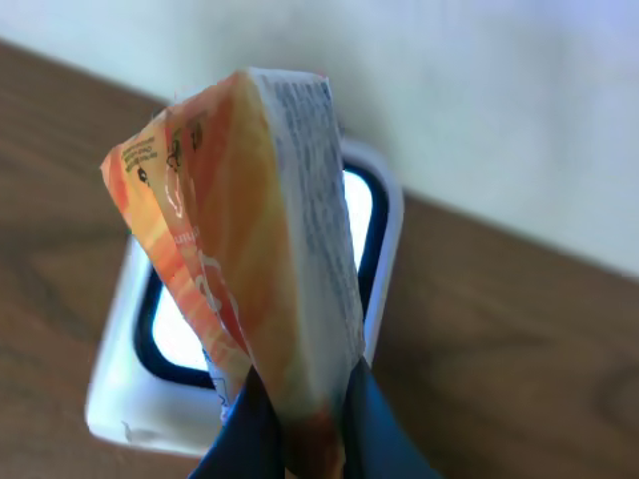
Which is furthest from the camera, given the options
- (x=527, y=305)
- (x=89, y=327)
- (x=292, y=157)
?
(x=527, y=305)

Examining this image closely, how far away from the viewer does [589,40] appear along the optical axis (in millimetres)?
164

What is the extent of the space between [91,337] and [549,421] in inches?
9.83

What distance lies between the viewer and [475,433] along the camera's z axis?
0.23 m

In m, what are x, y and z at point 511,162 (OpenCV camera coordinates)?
(0.101, -0.040, 0.231)

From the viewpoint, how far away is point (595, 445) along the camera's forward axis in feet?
0.85

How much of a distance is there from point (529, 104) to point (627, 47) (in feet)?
0.13

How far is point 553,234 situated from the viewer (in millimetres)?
285

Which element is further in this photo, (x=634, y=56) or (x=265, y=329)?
(x=634, y=56)

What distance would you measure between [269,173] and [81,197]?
0.17 meters

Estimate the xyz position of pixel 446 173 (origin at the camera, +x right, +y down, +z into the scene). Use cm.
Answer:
(7.2, -3.7, 24.8)

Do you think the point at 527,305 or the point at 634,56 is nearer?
the point at 634,56

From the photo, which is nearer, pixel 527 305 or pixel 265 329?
pixel 265 329

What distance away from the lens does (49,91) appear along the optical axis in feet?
0.70

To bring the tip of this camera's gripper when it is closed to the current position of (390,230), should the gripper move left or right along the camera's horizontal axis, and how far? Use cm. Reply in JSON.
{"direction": "right", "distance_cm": 3.1}

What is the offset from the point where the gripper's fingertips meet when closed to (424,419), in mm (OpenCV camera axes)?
(59, 59, 131)

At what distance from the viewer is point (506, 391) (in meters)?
0.25

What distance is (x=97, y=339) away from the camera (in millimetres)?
183

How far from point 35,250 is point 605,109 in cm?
25.7

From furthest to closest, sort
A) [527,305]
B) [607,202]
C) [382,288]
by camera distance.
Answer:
1. [527,305]
2. [607,202]
3. [382,288]

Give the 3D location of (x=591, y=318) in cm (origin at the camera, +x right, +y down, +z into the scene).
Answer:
(18.0, 5.3, 29.4)

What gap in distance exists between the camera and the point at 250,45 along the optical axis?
0.633 ft

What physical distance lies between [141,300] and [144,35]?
137mm

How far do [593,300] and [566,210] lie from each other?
0.269 feet

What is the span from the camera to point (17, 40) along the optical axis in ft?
0.70

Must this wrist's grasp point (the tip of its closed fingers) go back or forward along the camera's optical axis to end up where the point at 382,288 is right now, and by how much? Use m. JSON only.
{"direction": "forward", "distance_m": 0.064}

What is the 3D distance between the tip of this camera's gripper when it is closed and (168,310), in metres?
0.06
